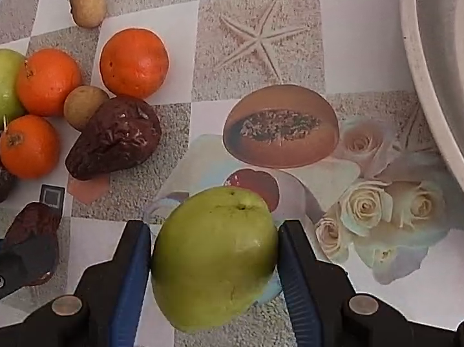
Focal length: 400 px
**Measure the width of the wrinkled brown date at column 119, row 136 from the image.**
3.2 centimetres

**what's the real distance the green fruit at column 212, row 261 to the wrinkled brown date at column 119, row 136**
8.5 centimetres

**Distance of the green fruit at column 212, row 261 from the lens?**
10.6 centimetres

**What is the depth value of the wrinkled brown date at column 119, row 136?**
17.3 centimetres

